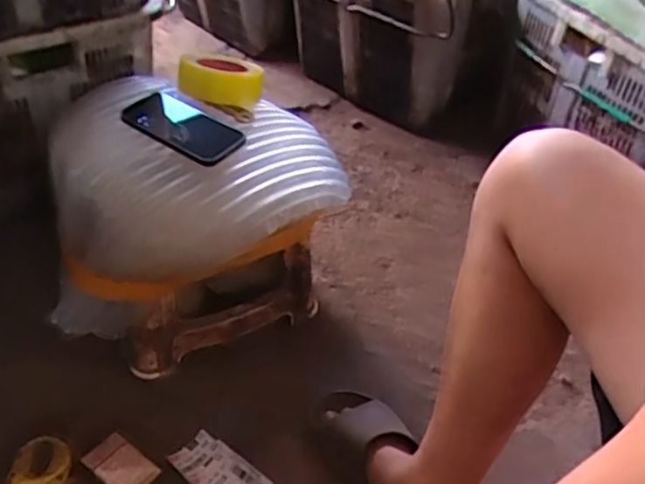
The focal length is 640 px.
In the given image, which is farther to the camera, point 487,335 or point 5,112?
point 5,112

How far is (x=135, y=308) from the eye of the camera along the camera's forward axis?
0.87 m

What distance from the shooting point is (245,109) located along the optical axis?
2.962 feet

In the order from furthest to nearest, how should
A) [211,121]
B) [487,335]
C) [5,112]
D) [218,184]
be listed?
[5,112]
[211,121]
[218,184]
[487,335]

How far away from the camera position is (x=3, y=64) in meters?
0.96

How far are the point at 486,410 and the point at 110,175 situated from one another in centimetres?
53.5

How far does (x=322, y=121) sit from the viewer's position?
5.094ft

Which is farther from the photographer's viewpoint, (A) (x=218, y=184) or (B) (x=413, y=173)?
(B) (x=413, y=173)

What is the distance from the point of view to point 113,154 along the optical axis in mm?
825

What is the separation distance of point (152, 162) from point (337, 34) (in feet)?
2.42

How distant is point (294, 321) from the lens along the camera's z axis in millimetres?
1011

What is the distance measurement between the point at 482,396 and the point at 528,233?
0.628ft

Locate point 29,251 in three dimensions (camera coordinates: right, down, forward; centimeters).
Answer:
(-53.4, 1.7, 117.1)

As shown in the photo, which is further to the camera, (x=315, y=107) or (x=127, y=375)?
(x=315, y=107)

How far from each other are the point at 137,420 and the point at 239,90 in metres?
0.51

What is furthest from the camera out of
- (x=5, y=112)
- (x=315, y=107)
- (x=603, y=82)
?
(x=315, y=107)

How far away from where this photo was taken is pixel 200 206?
0.82 meters

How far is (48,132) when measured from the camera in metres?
1.09

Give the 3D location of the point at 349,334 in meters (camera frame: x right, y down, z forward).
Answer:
(0.043, 0.148, 1.033)

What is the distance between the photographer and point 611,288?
603 millimetres

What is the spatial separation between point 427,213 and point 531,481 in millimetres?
605

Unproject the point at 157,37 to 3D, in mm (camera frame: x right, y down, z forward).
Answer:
(-452, -562, 1763)

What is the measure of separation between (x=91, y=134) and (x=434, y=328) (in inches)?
23.99
